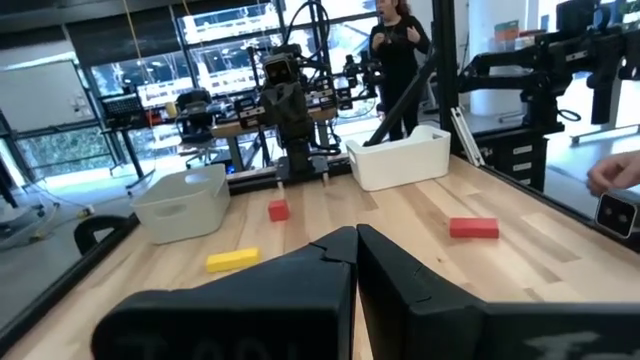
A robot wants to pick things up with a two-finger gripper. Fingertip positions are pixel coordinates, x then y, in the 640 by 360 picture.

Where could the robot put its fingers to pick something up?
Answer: [[443, 230], [504, 228]]

